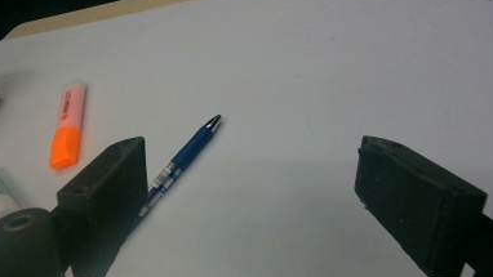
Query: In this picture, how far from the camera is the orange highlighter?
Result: 26.0cm
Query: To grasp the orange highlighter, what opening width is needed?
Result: 2.4cm
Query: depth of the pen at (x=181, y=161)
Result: 21.0cm
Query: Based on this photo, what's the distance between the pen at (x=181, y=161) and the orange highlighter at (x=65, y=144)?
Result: 12.7cm
